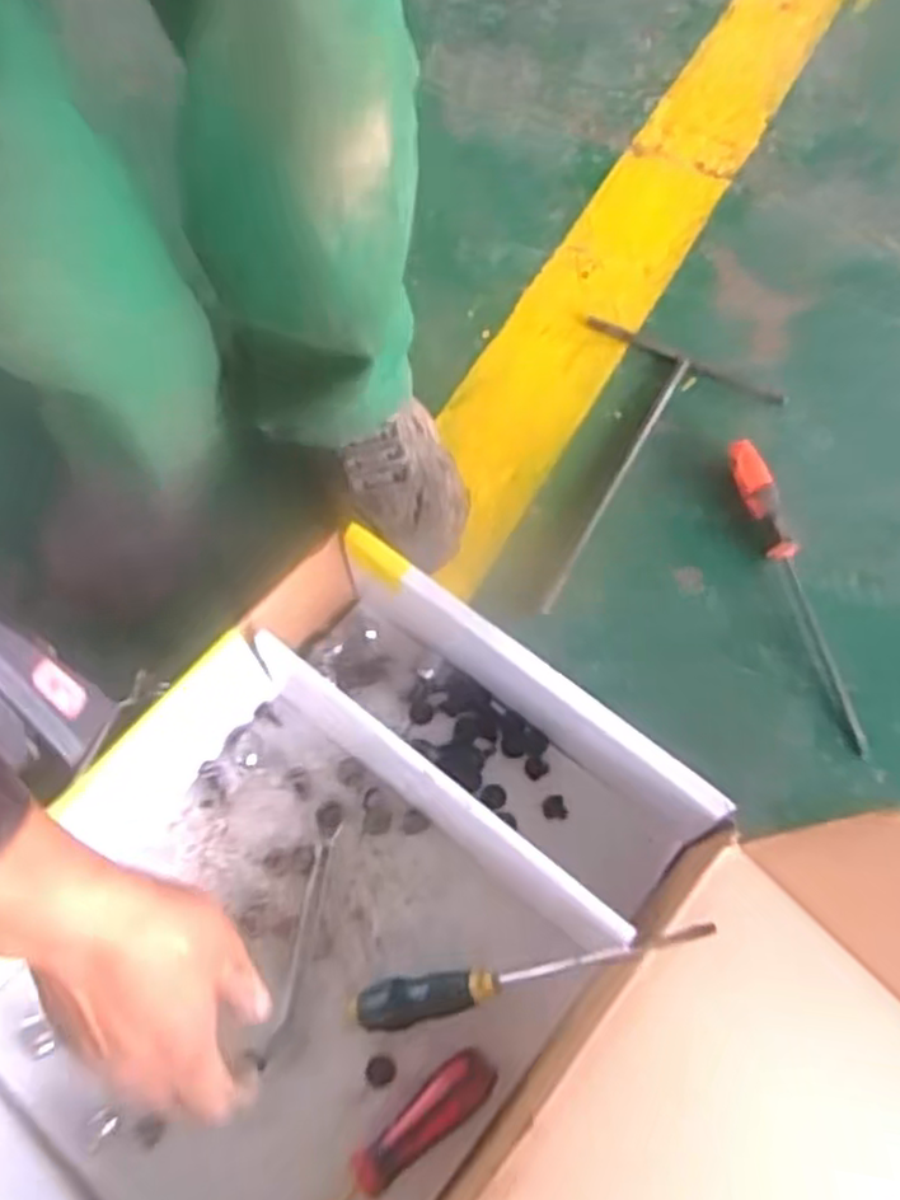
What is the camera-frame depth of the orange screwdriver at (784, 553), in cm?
73.5
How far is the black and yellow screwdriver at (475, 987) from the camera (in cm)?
57.0
